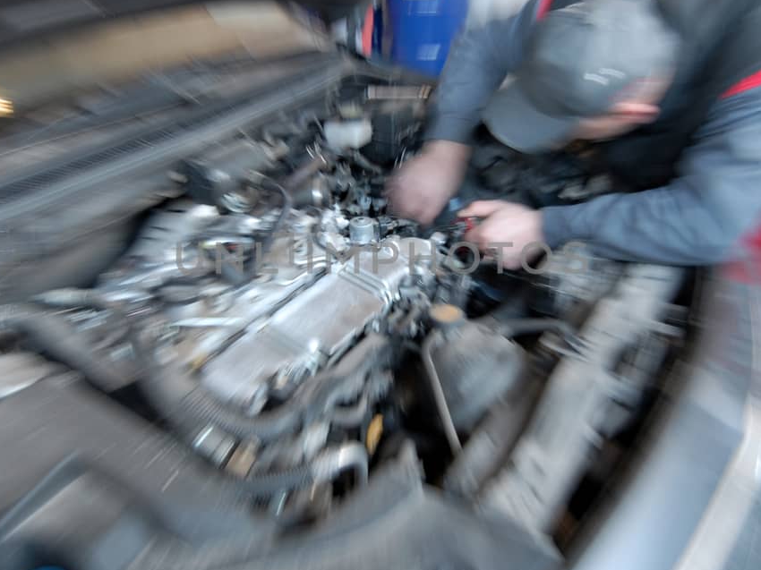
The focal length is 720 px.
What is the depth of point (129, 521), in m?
0.60
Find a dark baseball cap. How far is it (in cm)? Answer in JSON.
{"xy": [579, 68], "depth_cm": 102.0}
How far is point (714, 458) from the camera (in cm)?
68.5
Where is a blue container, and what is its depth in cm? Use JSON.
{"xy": [426, 12], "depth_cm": 274.0}
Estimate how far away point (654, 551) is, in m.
0.61
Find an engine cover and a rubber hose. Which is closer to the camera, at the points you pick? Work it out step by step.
Engine cover: pixel (314, 323), depth: about 83.6 cm
Rubber hose: pixel (235, 421), depth: about 71.2 cm
Depths: 71.2 < 83.6
Closer to the camera: rubber hose
